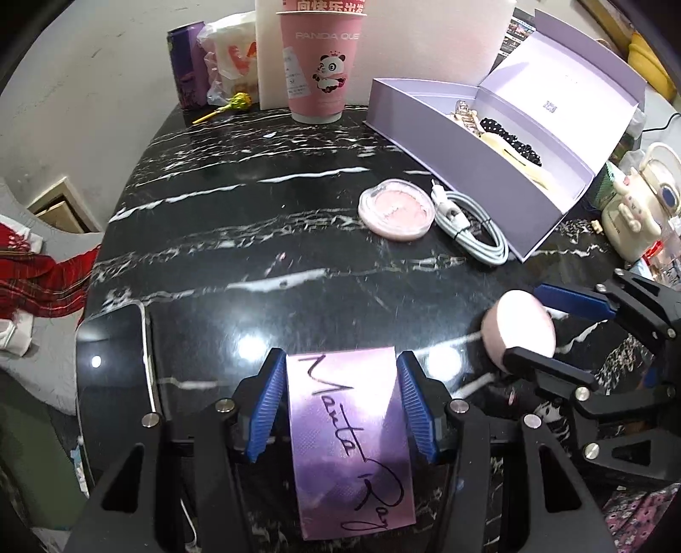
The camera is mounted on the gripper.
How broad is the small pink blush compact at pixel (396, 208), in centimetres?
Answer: ~5.3 cm
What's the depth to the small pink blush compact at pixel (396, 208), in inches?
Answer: ~6.8 in
